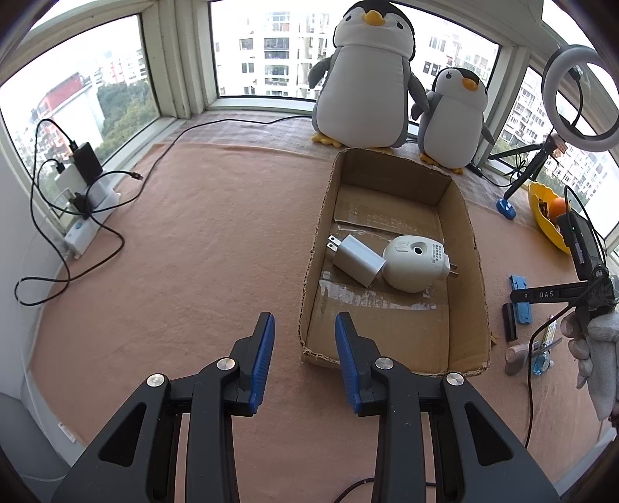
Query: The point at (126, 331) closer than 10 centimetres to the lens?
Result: No
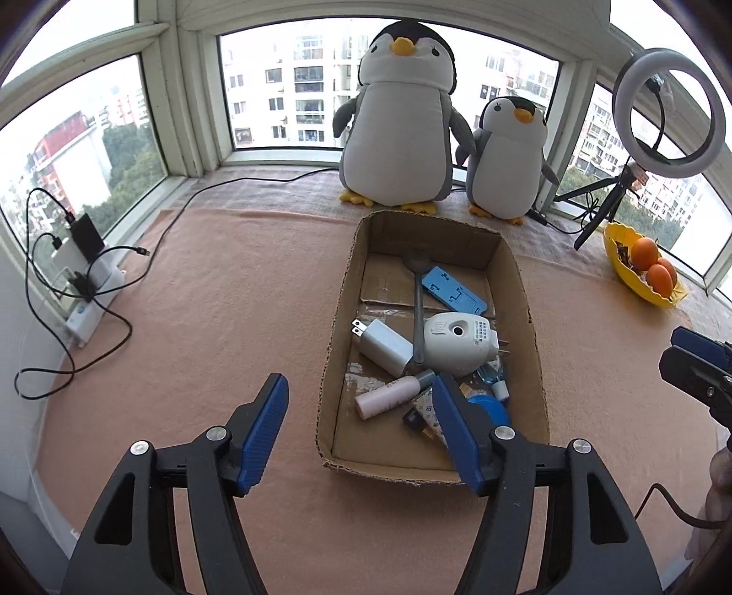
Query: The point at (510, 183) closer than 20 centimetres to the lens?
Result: No
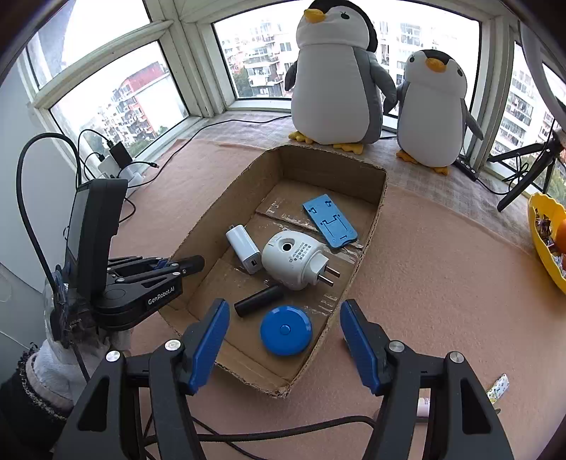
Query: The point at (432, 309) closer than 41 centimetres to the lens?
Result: Yes
